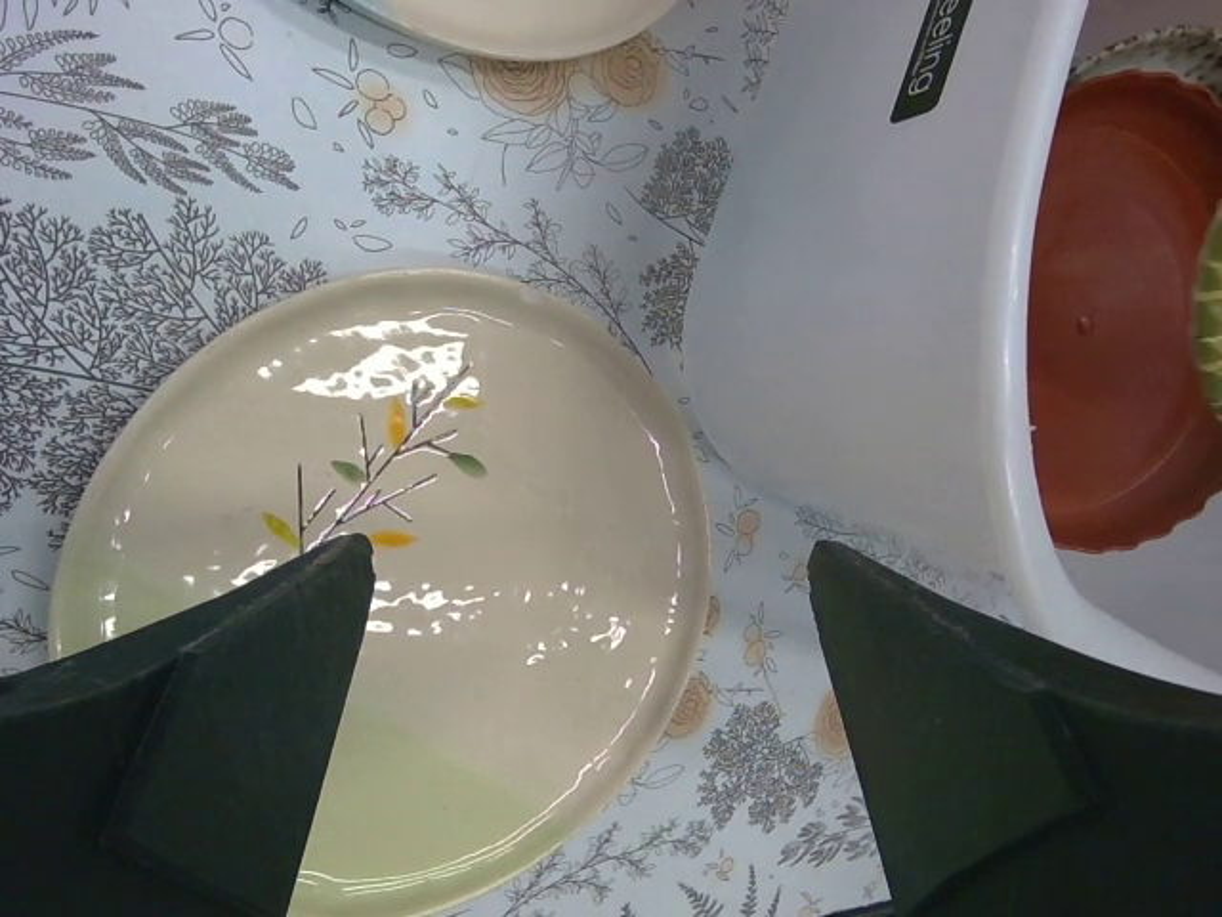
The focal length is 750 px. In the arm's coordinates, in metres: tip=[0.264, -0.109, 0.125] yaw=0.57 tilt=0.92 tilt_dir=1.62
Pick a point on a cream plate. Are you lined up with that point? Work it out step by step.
Cream plate: at (451, 415)
Spot straight below the gripper: (415, 491)
Gap right in the picture ≈ 0.012 m
Gap up in the picture ≈ 0.024 m
Picture right, in the arm's axes = (cos(yaw), sin(yaw)) = (cos(0.57), sin(0.57)) = (0.842, 0.540)
Picture up, in the arm's axes = (-sin(yaw), cos(yaw)) = (-0.540, 0.842)
Move = gap right · picture right + gap up · picture up = 0.012 · (0.842, 0.540) + 0.024 · (-0.540, 0.842) = (-0.003, 0.027) m
Goal = tip + move = (0.264, -0.109) + (-0.003, 0.027) = (0.261, -0.082) m
Distance to move = √((-0.003)² + 0.027²) = 0.027 m
Lined up (within 0.02 m)? 0.027 ≥ 0.02, so no
